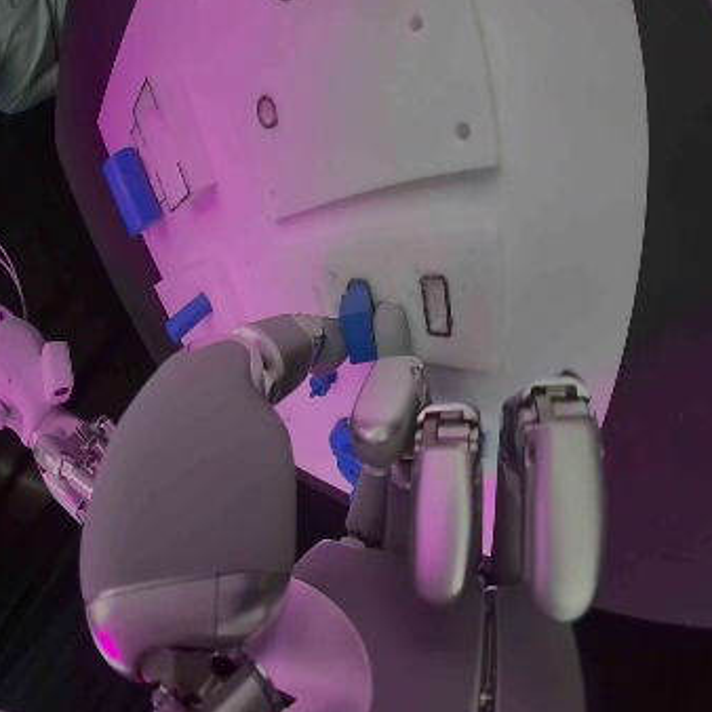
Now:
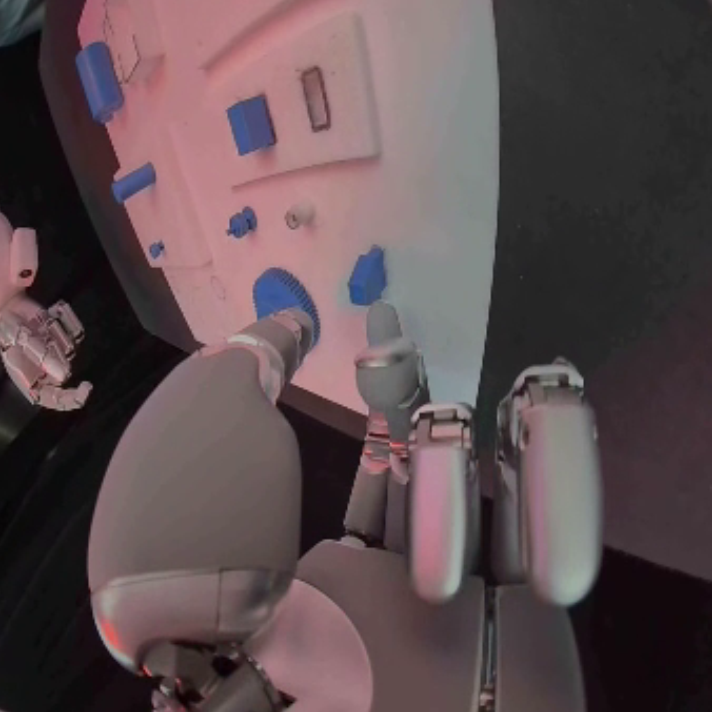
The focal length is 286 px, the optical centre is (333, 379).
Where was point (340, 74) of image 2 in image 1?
[471, 292]
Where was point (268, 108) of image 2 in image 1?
[372, 295]
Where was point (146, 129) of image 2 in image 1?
[194, 253]
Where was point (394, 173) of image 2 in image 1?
[510, 383]
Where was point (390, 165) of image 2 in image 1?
[507, 376]
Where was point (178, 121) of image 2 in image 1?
[237, 259]
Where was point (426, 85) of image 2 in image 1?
[559, 314]
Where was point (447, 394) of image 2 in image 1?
hidden
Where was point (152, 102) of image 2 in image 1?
[202, 228]
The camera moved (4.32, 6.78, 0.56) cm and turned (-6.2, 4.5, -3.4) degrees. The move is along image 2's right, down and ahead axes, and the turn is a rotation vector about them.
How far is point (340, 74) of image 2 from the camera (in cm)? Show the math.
Match in image 1: (471, 292)
Lens distortion: too large to triangulate
Depth ≈ 9.4 cm
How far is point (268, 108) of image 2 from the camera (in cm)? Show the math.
Match in image 1: (372, 295)
Lens distortion: too large to triangulate
Depth ≈ 11.9 cm
